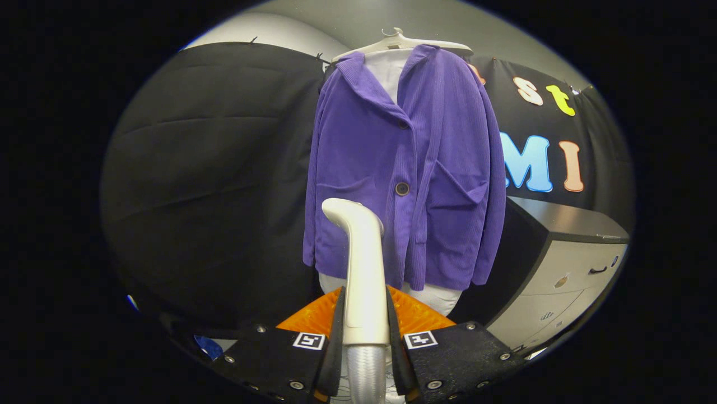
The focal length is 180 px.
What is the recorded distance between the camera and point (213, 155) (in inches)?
21.48

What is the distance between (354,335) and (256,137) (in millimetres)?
924

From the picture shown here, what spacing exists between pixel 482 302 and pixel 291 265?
946mm

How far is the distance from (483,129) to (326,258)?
404 millimetres

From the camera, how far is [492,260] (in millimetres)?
254

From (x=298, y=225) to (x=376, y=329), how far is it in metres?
0.974

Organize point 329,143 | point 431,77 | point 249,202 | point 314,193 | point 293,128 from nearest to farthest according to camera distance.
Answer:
1. point 431,77
2. point 329,143
3. point 314,193
4. point 249,202
5. point 293,128

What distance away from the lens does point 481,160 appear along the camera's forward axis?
235 millimetres

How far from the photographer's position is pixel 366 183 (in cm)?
31.7

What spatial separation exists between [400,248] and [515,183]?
0.735 m

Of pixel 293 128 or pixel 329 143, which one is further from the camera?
pixel 293 128

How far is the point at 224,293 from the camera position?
67.1 centimetres

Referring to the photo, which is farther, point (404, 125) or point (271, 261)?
point (271, 261)

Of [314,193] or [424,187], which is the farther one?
[314,193]

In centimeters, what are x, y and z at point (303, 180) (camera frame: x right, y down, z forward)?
(-32.5, -17.9, 94.9)

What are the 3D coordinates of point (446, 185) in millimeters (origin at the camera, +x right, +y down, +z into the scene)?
(121, -40, 250)

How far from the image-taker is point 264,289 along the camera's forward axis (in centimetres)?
83.7

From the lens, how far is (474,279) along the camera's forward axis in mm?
269

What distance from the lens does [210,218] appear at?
61.2 centimetres

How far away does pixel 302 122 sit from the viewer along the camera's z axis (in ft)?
2.900

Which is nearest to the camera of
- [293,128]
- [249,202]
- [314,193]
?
[314,193]

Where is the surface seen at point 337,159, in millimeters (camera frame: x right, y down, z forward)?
(-50, -110, 339)

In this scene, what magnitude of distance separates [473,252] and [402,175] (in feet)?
0.607
